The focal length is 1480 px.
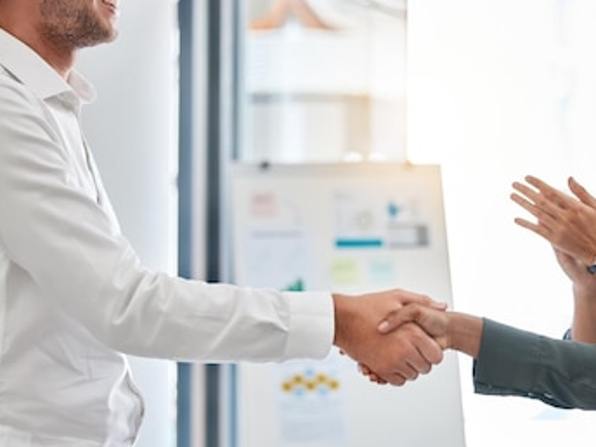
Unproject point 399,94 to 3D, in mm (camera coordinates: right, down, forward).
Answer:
(366, -467, 5331)

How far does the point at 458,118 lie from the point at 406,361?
2.60 meters

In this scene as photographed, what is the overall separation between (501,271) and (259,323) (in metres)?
2.94

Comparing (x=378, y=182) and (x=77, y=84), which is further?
(x=378, y=182)

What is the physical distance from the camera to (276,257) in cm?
497

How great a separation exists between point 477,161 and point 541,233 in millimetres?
2146

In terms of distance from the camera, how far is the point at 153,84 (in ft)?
16.6

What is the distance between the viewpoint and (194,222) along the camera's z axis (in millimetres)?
5370

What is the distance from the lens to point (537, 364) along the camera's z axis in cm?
254

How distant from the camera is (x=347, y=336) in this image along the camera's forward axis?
8.57ft

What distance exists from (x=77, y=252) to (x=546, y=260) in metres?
3.11

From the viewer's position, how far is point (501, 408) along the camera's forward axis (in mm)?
5066

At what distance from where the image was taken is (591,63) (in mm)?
5048

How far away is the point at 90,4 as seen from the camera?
241 centimetres

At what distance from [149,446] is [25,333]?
2.93 metres

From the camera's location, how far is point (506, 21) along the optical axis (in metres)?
5.20

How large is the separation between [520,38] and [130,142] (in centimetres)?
141

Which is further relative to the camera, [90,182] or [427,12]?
[427,12]

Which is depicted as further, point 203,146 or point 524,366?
point 203,146

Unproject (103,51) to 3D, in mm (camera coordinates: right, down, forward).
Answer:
(-612, -543, 4705)

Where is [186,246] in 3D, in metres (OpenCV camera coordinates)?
(-0.40, 0.08, 5.37)
